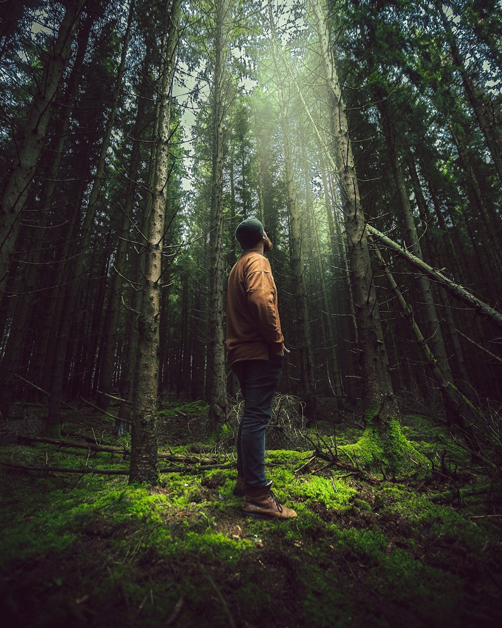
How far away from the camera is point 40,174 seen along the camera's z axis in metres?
8.59

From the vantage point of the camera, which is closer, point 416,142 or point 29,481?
point 29,481

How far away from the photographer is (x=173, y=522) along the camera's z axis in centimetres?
197

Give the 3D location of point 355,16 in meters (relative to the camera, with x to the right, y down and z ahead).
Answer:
(2.80, -7.96, 7.16)

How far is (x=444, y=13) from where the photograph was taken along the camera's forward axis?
364 inches

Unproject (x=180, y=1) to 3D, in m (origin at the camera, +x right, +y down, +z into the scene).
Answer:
(-1.03, -4.58, 3.93)

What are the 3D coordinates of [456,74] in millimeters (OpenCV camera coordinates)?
(6867, -8027, 8961)

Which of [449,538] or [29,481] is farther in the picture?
[29,481]

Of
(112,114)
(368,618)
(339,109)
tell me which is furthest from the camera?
(112,114)

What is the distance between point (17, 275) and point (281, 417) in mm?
10141

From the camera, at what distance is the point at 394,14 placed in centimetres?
784

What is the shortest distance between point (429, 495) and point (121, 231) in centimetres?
904

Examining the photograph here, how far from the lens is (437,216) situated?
1289 cm

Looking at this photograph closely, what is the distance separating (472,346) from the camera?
15266 mm

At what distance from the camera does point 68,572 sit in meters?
1.35

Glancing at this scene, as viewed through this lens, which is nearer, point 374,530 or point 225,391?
point 374,530

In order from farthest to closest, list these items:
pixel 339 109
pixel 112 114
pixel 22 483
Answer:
1. pixel 112 114
2. pixel 339 109
3. pixel 22 483

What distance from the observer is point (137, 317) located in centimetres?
286

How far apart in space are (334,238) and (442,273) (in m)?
11.9

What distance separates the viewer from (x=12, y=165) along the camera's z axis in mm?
4148

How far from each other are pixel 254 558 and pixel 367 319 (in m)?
3.04

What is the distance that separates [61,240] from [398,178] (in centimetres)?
1312

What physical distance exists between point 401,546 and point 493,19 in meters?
13.5
